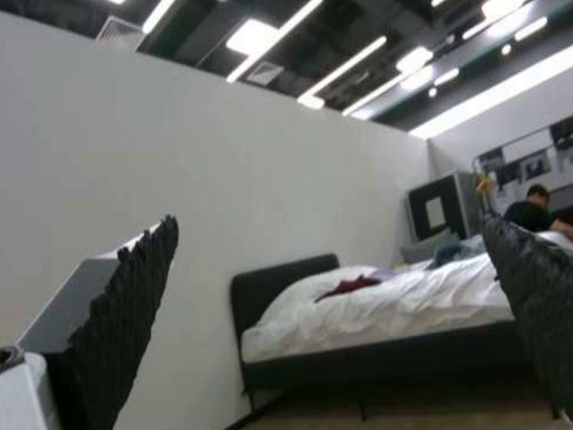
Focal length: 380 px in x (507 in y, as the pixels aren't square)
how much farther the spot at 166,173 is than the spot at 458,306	0.93 m
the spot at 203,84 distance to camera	2.99 m
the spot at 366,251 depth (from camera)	4.20 m
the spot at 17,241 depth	1.90 m
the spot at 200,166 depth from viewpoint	2.80 m
